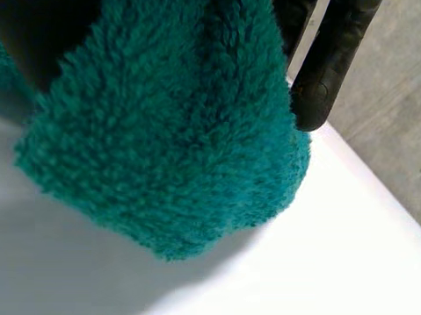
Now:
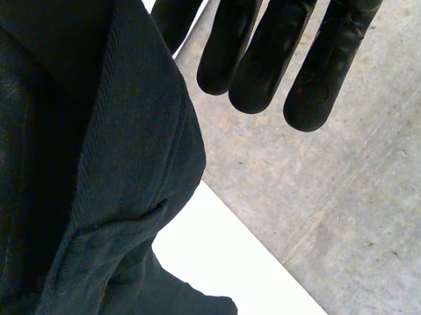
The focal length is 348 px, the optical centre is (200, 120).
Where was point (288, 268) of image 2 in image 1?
[353, 145]
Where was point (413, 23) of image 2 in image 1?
out of view
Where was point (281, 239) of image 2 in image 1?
[350, 112]
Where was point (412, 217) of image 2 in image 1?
out of view
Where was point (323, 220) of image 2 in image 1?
[412, 92]
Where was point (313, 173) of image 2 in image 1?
[410, 36]
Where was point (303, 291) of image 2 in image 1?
[369, 169]
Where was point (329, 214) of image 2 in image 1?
out of view
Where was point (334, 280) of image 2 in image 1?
[412, 161]
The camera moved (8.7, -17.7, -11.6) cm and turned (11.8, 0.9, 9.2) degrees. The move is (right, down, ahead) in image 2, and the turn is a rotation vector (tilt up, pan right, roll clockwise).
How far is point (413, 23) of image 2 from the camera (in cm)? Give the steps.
Same point in image 1: out of view, so can't triangulate
Depth ≈ 62.8 cm
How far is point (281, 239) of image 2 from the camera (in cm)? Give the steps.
Same point in image 1: (350, 112)
Lens distortion: small
Corrected for the turn = (350, 112) rotated by (-11.8, -0.9, -9.2) degrees = (348, 160)
Parallax in y = 160 − 239 = -79 px
Pixels from centre = 160 − 120 = 40 px
Depth = (focal length × move down − pixels from centre × move ahead) / parallax = (348 × (-17.7) − 40 × (-11.6)) / (-79) = (-6159.6 − (-464)) / (-79) = -5695.6 / (-79) = 72.1 cm
